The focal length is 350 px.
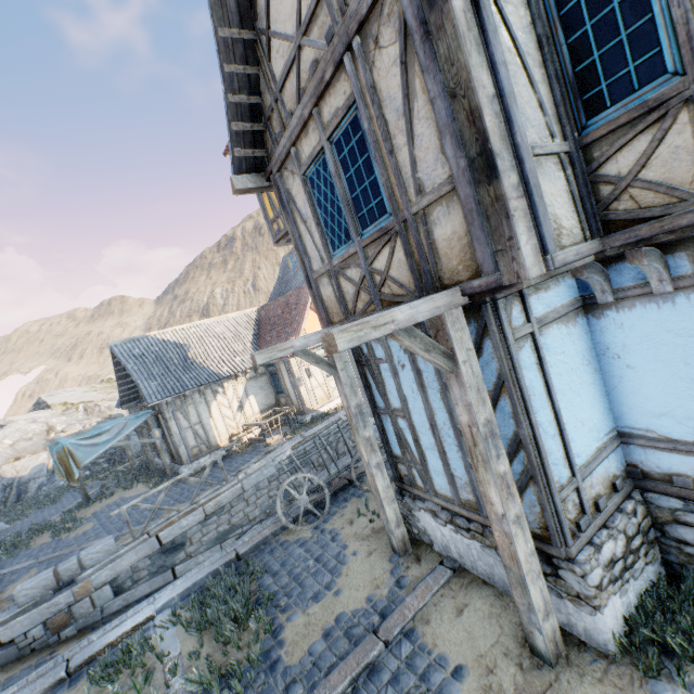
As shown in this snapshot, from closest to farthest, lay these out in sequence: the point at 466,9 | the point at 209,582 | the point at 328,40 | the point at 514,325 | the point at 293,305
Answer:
the point at 466,9
the point at 514,325
the point at 328,40
the point at 209,582
the point at 293,305

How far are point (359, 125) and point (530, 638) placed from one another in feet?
19.7

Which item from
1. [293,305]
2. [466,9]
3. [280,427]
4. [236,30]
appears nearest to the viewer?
[466,9]

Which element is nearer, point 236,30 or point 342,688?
point 342,688

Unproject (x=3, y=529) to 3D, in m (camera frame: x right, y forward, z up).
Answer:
(-15.62, 15.80, -8.32)

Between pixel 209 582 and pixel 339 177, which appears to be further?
pixel 209 582

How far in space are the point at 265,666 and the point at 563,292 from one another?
20.6 feet

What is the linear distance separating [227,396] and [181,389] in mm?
2244

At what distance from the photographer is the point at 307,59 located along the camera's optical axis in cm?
438

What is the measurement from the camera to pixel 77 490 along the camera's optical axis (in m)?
17.9

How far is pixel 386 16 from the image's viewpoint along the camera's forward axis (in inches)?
126

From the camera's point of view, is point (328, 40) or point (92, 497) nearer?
point (328, 40)

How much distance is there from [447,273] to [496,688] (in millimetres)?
4378

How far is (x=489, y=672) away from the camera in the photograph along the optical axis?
150 inches

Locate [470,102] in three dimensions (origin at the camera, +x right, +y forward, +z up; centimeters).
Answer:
(100, 282, 199)

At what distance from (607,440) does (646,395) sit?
705mm

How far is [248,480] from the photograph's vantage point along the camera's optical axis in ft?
39.5

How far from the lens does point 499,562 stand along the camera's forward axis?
458 cm

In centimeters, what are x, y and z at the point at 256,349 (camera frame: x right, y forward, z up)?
(-478, 1831, -14)

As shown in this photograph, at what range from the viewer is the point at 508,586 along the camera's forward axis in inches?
181

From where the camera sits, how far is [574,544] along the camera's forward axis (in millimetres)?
3691

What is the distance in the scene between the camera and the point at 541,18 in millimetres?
3174

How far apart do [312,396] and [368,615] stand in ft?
40.0
